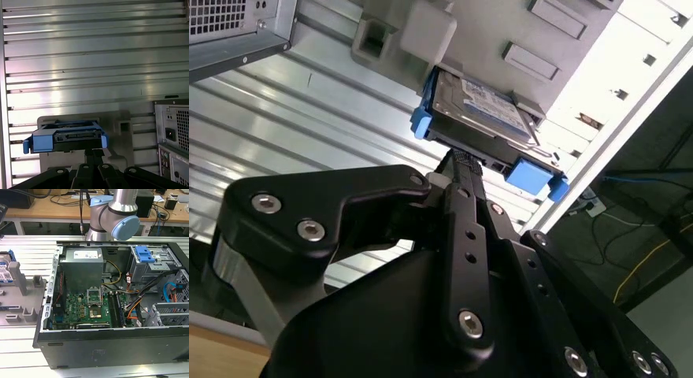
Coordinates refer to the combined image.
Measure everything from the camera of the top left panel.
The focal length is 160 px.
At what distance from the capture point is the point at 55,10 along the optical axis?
378 millimetres

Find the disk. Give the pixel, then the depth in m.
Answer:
(66,135), 0.213 m

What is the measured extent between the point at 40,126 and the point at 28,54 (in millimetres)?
175

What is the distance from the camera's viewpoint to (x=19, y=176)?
0.349 m

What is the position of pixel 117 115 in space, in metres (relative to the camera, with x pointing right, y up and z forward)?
(0.055, -0.051, 0.374)

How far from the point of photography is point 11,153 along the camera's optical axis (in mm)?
349

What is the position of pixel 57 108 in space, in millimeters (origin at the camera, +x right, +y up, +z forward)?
(-88, -33, 366)

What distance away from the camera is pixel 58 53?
0.374 metres

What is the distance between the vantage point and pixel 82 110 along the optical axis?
0.371 meters

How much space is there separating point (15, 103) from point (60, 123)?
0.119m

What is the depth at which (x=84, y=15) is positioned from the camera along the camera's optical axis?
1.261 ft

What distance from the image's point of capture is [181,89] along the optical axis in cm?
39.9

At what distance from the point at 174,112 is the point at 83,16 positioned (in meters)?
0.303

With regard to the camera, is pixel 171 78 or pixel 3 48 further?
pixel 171 78

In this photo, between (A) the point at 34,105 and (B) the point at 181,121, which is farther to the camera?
(A) the point at 34,105

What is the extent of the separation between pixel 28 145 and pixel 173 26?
1.394 ft

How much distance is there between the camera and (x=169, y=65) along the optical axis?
1.309 feet

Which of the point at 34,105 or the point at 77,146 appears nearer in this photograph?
the point at 77,146
